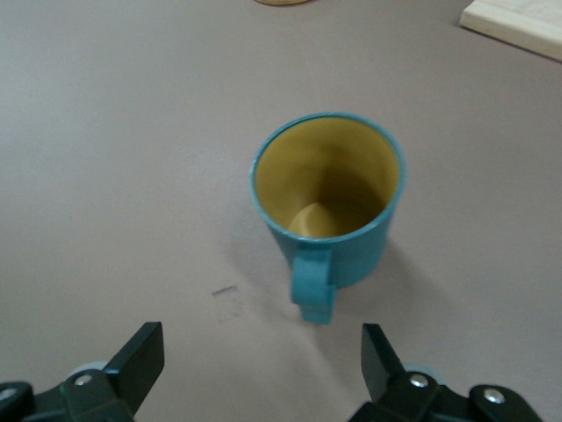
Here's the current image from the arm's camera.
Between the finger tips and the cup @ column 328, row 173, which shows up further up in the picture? the cup @ column 328, row 173
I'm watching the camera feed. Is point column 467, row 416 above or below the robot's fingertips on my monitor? below
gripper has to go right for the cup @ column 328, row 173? yes
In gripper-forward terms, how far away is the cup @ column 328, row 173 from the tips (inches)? 3.5
